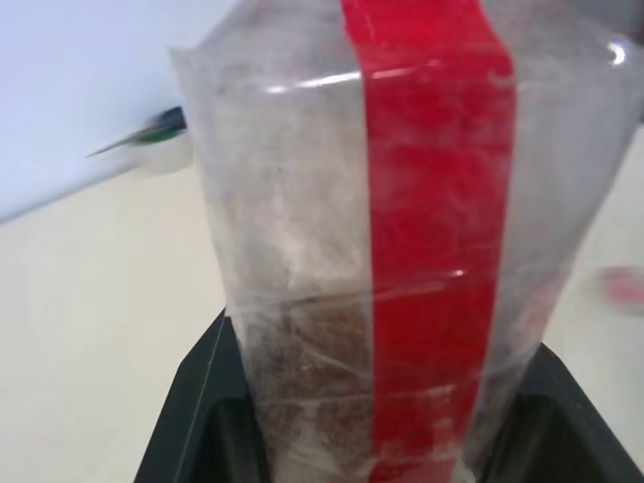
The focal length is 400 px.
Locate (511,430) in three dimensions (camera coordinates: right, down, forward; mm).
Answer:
(32, 32, 67)

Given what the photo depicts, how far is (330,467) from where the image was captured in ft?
0.212

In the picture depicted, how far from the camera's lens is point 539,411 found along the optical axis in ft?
0.212

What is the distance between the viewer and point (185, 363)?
0.227 feet

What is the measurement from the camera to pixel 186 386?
0.213 ft

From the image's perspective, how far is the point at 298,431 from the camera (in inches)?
2.50

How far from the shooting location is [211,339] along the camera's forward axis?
0.071 metres

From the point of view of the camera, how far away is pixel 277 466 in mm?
67

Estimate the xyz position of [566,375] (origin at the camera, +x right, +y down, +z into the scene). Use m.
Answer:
(0.042, 0.023, 0.068)

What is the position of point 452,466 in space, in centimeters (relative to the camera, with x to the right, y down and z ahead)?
(2.2, 3.8, 6.7)

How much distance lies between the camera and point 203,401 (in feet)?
0.200

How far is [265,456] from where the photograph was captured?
0.065m
